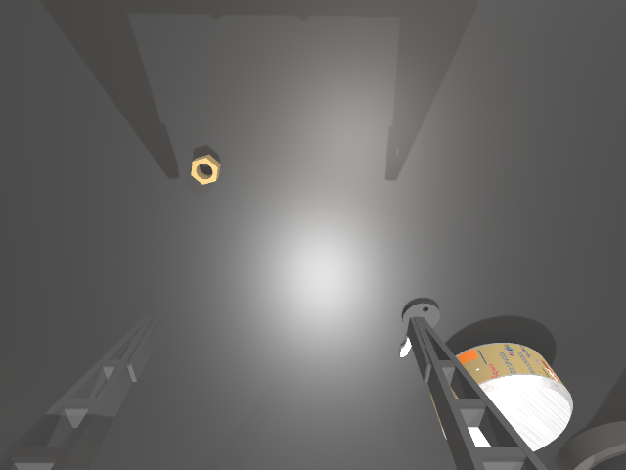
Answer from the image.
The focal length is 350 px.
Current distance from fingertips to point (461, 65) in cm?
My estimate: 14.4 centimeters.
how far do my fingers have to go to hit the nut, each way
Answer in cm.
Travel 4.5 centimeters left, 4.5 centimeters up and 6.2 centimeters forward.
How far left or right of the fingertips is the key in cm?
8.1 centimeters right.
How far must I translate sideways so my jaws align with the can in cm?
13.9 centimeters right, roughly.
